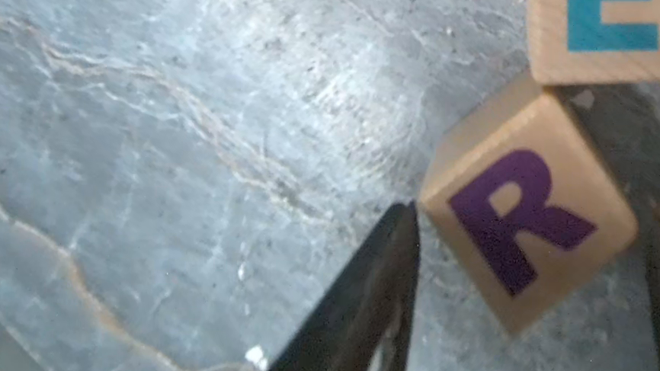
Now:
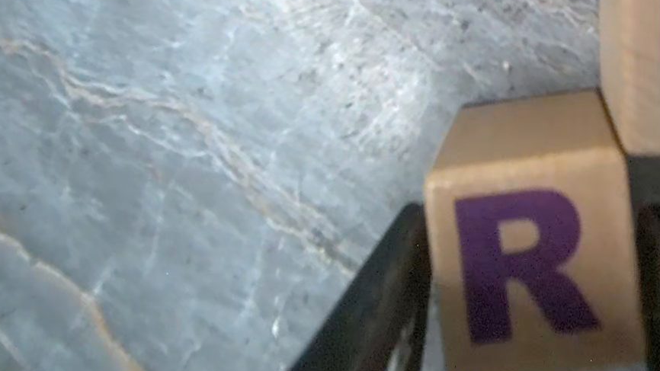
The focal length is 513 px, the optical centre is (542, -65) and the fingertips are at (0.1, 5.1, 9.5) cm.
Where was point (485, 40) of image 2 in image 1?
[430, 10]
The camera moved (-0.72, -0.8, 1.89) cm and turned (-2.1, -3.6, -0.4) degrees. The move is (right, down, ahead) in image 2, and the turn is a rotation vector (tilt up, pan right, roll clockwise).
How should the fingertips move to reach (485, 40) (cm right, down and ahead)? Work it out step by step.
Match in image 1: (430, 10)
Lens distortion: small
With the camera's turn undone = (430, 10) rotated by (2.1, 3.6, 0.4) degrees = (463, -11)
Disparity in y = -11 − 40 = -51 px
Pixels from centre = -11 − (-65) = 54 px
Depth = (focal length × move down − pixels from centre × move ahead) / disparity = (513 × (-0.8) − 54 × 1.89) / (-51) = (-410.4 − 102.06) / (-51) = -512.46 / (-51) = 10.0 cm
Right of the camera = (x − centre x) × depth / focal length = (485 − 542) × 10.0 / 513 = -1.1 cm
Down from the camera = (y − centre y) × depth / focal length = (40 − (-65)) × 10.0 / 513 = 2.0 cm
From the fingertips = (right, down, depth) − fingertips = (-1.1, 2.0, 10.0) − (0.1, 5.1, 9.5) = (-1.2, -3.1, 0.5) cm
Between the fingers? no
